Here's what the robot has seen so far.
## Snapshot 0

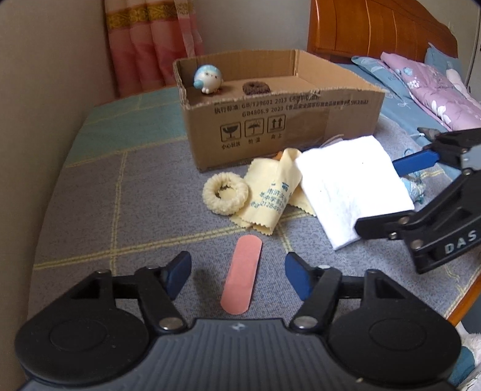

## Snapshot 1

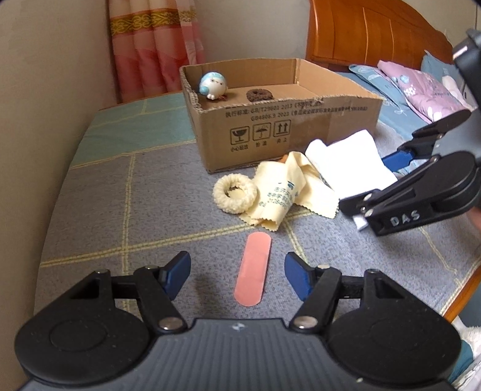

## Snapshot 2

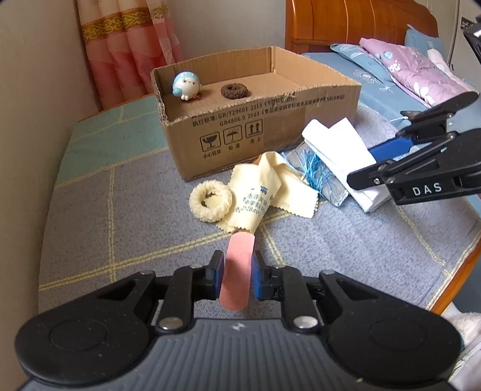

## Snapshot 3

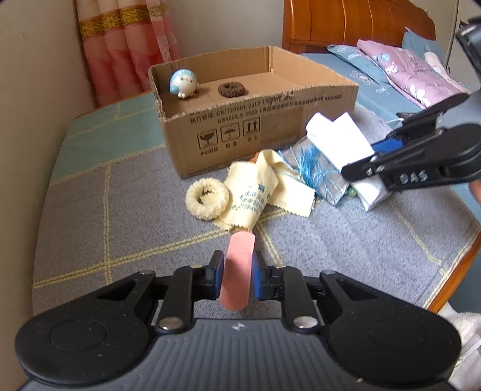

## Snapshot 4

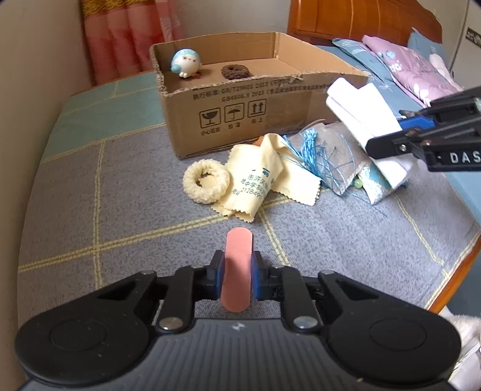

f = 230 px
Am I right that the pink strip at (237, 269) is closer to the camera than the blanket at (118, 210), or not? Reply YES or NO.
YES.
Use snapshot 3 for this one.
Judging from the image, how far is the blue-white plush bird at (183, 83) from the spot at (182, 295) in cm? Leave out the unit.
33.9
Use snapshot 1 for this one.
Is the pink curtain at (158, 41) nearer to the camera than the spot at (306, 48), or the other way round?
pink curtain at (158, 41)
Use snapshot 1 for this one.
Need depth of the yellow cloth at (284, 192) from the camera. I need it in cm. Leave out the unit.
19.3
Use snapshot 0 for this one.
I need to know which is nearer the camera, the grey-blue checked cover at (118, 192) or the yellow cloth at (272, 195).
yellow cloth
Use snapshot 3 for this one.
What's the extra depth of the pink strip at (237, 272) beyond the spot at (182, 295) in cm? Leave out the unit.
7.4
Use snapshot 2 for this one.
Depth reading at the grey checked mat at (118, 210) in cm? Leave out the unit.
22.7
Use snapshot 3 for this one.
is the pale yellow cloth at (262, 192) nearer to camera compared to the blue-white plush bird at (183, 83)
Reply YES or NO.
YES.
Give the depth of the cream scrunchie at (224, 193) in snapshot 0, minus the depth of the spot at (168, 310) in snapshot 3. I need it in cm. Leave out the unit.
15.0
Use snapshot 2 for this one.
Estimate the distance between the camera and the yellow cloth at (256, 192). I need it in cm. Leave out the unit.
19.6
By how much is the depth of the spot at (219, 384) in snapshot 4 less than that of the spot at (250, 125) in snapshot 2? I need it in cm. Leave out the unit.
19.0
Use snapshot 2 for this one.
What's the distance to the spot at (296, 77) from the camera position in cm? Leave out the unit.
37.6
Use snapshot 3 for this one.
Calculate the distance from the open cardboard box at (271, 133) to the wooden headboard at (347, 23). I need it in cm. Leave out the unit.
128.4
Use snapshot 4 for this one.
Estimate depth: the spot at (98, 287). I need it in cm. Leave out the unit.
14.4
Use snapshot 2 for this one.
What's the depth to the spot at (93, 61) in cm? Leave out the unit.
51.7
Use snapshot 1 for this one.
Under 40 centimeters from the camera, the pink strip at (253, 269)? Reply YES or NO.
YES.
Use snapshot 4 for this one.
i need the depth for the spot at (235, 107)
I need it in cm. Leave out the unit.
20.5
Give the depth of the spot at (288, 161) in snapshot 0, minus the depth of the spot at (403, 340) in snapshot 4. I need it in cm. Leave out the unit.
15.4
